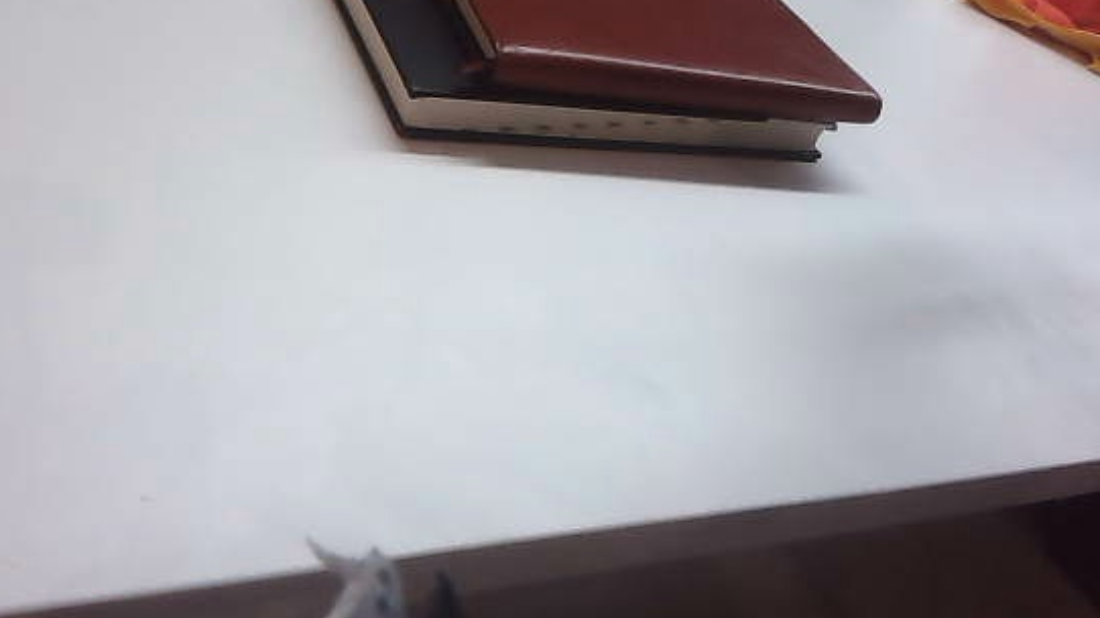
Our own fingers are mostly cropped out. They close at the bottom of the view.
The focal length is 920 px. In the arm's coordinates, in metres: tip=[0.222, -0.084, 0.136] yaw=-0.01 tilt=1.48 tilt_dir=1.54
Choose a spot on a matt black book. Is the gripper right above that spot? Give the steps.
Matt black book: at (389, 7)
Where the gripper would land: below the picture
Gap right in the picture: about -0.026 m
Gap up in the picture: about 0.339 m
Picture right, in the arm's axes = (cos(yaw), sin(yaw)) = (cos(-0.01), sin(-0.01)) = (1.000, -0.010)
Picture up, in the arm's axes = (-sin(yaw), cos(yaw)) = (0.010, 1.000)
Move = gap right * picture right + gap up * picture up = -0.026 * (1.000, -0.010) + 0.339 * (0.010, 1.000) = (-0.023, 0.339) m
Goal = tip + move = (0.222, -0.084) + (-0.023, 0.339) = (0.199, 0.255) m
Distance to move = sqrt((-0.023)^2 + 0.339^2) = 0.340 m
Lined up (within 0.02 m)? 0.340 >= 0.02, so no
